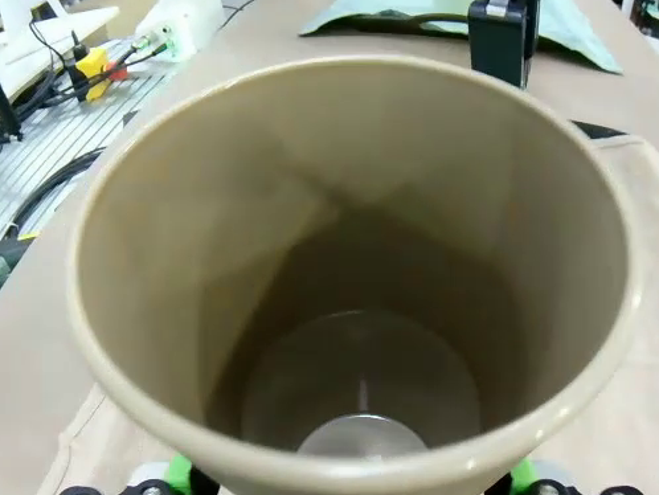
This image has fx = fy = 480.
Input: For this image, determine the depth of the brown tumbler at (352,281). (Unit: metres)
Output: 0.150
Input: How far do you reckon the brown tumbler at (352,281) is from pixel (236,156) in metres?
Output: 0.056
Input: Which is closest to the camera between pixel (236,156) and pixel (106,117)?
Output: pixel (236,156)
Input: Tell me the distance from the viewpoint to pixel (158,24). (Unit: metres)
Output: 0.804
